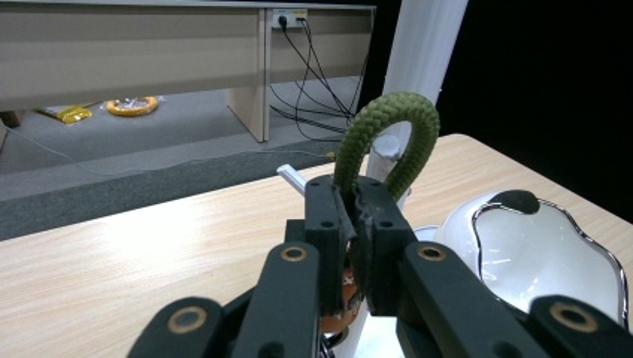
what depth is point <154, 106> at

Around 6.4 feet.

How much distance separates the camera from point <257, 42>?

Around 4.8 feet.

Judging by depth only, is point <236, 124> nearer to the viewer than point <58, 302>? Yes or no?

No.

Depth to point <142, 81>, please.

Around 4.3 feet.

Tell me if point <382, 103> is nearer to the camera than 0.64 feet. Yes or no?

Yes.

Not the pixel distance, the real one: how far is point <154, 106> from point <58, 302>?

Around 6.3 feet.

